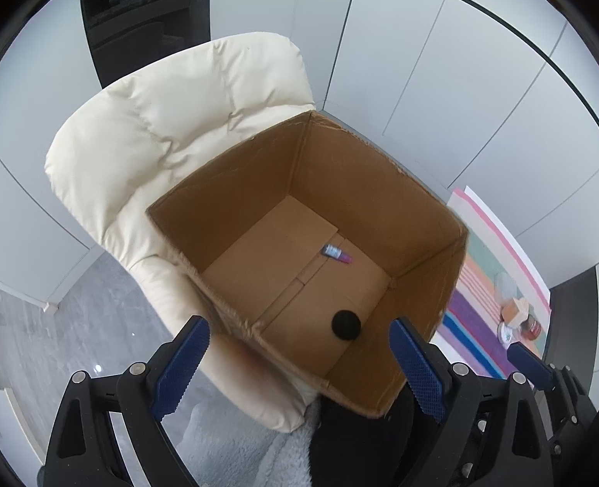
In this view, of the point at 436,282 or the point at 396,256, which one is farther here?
the point at 396,256

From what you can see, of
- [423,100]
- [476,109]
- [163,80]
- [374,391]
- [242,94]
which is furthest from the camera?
[423,100]

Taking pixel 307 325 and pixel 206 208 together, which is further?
pixel 307 325

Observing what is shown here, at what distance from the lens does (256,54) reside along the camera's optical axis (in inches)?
13.11

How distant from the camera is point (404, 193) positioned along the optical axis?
0.32 m

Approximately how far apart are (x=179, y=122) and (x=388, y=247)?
421mm

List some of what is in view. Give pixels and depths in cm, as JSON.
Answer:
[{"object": "small blue-and-pink tube", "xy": [337, 254], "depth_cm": 43.8}, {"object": "open cardboard box", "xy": [377, 178], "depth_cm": 33.0}, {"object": "cream padded chair", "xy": [165, 120], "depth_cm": 29.8}, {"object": "striped cloth", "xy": [482, 302], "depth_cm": 41.8}]

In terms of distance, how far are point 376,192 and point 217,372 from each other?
33.5cm

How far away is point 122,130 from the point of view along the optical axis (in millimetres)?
242

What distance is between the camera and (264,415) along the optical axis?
0.23 metres

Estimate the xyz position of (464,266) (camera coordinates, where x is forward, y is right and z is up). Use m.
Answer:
(0.450, 0.381, -0.049)

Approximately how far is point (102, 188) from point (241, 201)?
0.22 m

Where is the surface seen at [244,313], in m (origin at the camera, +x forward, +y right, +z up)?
(0.378, -0.092, -0.116)

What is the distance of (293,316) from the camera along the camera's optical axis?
0.39 metres

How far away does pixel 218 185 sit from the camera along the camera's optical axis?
281 mm

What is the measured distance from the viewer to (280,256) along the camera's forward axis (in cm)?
43.5

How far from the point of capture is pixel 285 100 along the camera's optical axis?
0.41 meters
